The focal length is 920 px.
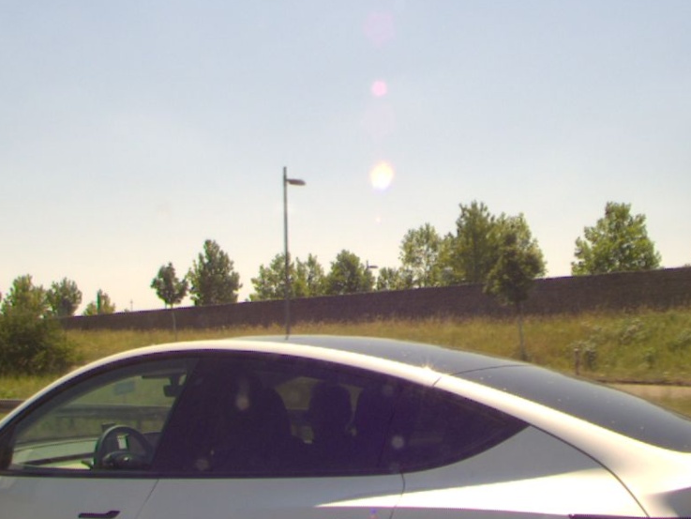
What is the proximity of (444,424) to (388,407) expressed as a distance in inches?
27.4

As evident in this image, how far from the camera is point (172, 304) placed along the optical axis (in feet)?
168

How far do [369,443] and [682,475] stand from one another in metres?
1.16

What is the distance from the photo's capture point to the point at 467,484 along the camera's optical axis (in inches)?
105

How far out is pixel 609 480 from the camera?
253 cm

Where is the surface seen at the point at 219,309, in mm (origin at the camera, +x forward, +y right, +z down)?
(59650, -8053, 3133)

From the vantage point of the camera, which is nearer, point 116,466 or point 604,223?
point 116,466

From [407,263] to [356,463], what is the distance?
7522 cm

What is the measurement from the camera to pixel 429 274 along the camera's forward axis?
225 ft

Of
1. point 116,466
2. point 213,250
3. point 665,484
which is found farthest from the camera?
point 213,250

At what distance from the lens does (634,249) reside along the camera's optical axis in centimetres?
6503

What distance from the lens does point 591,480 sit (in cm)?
259

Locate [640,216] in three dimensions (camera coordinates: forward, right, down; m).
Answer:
(67.69, 21.71, -3.00)

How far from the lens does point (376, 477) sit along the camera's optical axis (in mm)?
2827

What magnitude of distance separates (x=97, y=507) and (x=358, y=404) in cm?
110

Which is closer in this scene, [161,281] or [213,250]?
[161,281]

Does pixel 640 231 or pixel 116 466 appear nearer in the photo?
pixel 116 466

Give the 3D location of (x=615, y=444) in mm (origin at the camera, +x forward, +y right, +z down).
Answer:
(2542, 765, 502)

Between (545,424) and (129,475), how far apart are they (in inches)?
64.5

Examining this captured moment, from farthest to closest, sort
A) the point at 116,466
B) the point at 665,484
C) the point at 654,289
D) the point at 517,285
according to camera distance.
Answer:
the point at 654,289
the point at 517,285
the point at 116,466
the point at 665,484

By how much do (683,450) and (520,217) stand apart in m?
73.1

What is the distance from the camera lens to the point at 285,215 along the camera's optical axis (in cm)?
2795

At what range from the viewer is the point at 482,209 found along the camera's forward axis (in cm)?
4809
